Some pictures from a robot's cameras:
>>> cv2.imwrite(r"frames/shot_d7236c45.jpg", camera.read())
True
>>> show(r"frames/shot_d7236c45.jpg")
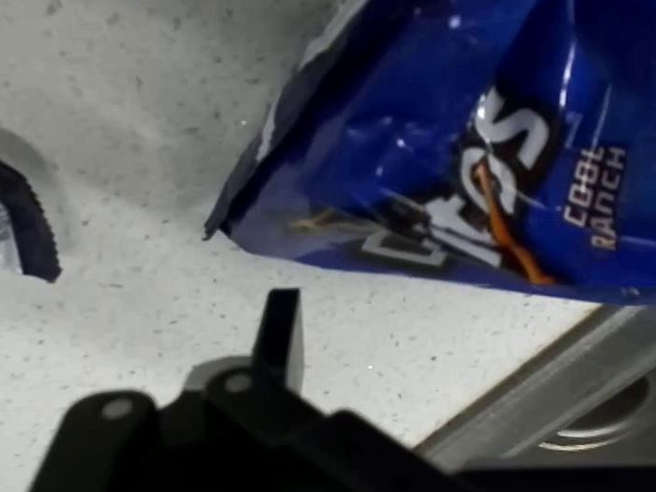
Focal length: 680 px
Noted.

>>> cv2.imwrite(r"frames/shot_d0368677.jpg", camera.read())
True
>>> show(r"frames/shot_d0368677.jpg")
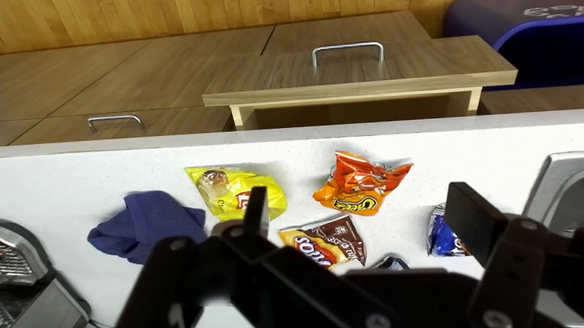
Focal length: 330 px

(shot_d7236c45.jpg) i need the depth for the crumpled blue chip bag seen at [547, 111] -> The depth is 0.133 m.
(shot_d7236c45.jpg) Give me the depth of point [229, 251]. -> It's 0.211 m away.
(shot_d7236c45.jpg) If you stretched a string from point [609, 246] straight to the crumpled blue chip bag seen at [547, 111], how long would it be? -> My estimate is 0.029 m.
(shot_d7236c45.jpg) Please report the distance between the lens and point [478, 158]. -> Looks like 0.138 m.
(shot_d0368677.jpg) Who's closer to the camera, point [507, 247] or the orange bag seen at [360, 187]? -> I'd say point [507, 247].
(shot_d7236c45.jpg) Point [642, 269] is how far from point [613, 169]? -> approx 0.020 m
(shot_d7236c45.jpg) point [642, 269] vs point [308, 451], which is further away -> Point [642, 269] is more distant.
